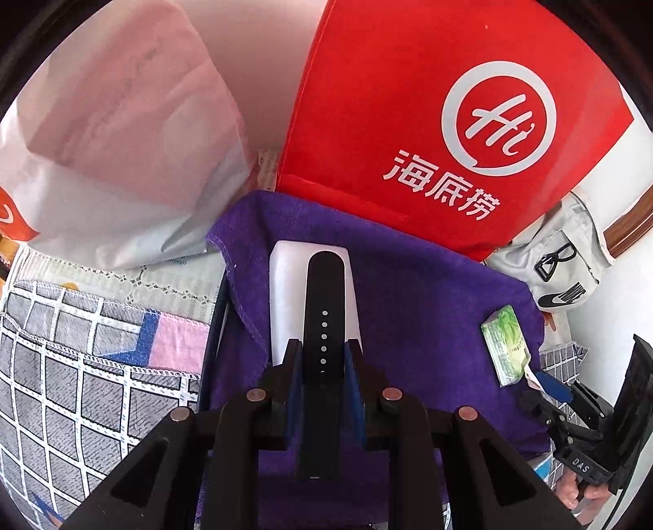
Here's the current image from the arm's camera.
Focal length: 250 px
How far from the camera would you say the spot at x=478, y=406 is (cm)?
Approximately 18.4 cm.
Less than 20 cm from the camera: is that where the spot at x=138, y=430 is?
Yes
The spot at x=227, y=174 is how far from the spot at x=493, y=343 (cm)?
Somewhere around 27.3 cm.
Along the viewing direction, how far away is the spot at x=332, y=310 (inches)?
4.9 in from the camera.
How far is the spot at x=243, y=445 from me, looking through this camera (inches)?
Roughly 2.2 in from the viewpoint.
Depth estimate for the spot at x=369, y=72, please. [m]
Estimated at 0.090 m.
